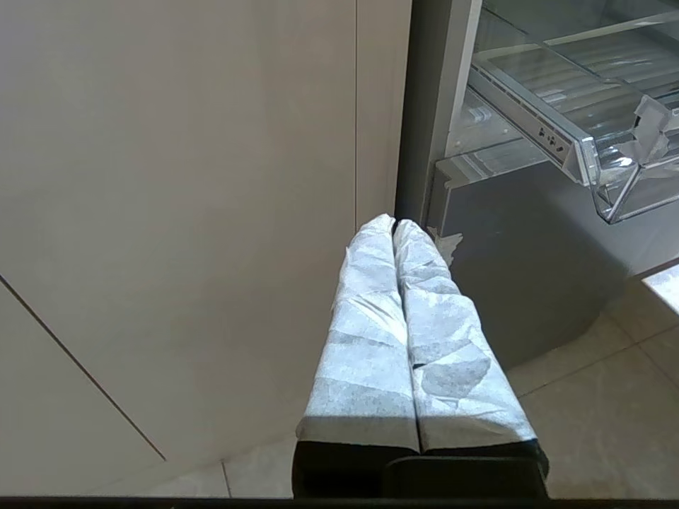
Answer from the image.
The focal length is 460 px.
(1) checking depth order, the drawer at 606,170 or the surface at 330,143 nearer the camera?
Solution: The drawer at 606,170.
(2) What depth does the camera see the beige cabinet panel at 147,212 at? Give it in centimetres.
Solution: 54.8 centimetres.
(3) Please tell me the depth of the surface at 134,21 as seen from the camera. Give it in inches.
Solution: 16.2 inches.
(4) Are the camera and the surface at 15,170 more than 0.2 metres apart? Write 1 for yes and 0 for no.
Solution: 1
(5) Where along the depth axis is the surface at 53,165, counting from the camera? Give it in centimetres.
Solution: 46.7 centimetres.
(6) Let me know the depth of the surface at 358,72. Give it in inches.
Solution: 21.1 inches.
